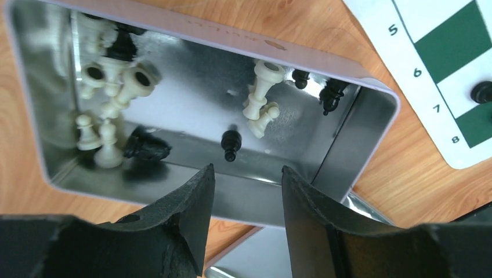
Set the gripper width for the black pawn seen at x=231, y=136: how wide is it? [mm] Digits only. 14
What's the depth of the board in this frame? [mm] Digits only. 156
